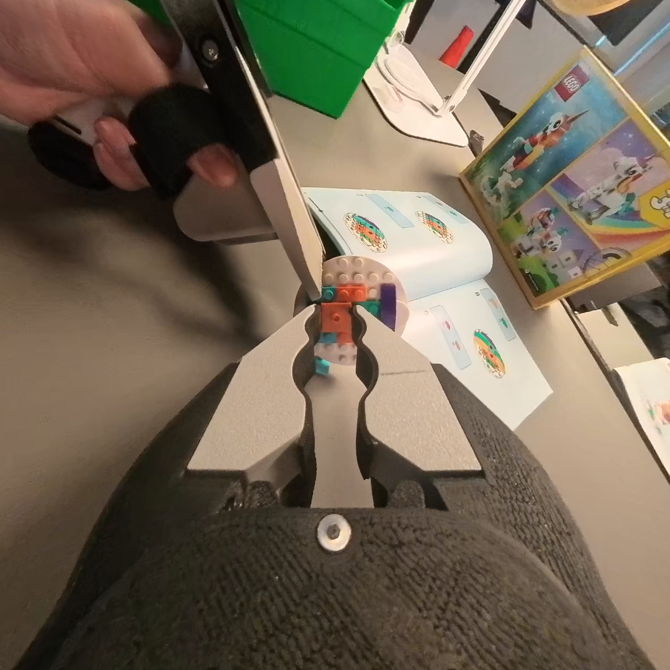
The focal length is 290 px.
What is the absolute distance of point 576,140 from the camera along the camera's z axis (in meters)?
0.264

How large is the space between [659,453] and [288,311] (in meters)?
0.422

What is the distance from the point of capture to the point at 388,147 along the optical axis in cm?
32.1

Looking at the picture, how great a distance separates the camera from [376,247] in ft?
0.689

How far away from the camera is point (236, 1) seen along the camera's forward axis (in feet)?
0.660

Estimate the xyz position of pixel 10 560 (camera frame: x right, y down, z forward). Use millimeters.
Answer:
(-108, 75, 97)

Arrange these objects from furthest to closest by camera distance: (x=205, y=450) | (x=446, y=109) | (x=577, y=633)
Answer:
(x=446, y=109) → (x=205, y=450) → (x=577, y=633)

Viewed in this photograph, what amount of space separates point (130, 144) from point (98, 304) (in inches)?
2.87

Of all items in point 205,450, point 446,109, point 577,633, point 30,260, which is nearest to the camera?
point 577,633

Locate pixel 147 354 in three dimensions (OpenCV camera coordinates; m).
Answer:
(-0.090, 0.010, 0.138)

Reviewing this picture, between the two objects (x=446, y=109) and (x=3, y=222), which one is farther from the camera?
(x=446, y=109)

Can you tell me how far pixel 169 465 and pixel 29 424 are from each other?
0.303 ft

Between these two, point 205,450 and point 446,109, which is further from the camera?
point 446,109

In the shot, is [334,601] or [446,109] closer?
[334,601]

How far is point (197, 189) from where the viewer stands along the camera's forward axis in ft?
0.422

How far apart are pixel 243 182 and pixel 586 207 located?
0.311m

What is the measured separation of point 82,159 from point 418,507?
0.656 ft

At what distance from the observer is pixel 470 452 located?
0.067 meters

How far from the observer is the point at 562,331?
32.4cm

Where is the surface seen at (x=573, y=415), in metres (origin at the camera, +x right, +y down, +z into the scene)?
(0.226, 0.076, 0.269)

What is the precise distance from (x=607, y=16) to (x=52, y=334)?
220.2 cm

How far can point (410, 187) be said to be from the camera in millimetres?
306

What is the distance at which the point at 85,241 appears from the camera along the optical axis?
0.146m
